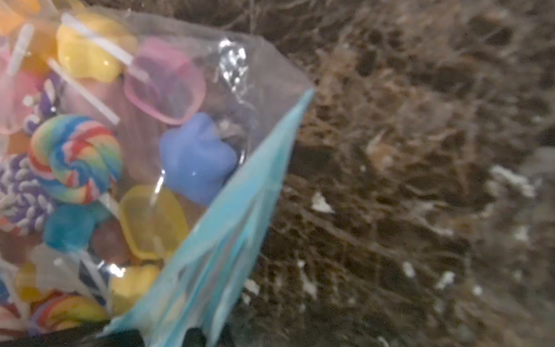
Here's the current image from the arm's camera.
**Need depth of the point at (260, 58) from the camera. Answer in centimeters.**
Roughly 8.8 centimeters from the viewpoint.

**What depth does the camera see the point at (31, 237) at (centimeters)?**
It's 9.6 centimeters away.

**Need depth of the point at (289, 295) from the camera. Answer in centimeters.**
Roughly 10.1 centimeters.

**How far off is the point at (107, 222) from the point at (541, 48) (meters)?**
~0.110 meters

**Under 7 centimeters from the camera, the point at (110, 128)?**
No

